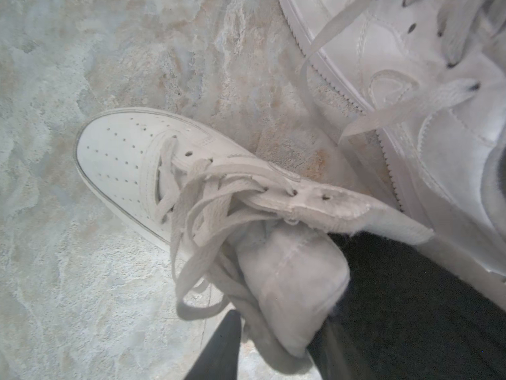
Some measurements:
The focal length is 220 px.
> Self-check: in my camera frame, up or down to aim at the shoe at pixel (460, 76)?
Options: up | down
up
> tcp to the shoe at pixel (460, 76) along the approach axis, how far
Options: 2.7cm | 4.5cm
2.7cm
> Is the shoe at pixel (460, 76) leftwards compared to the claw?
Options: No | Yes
No
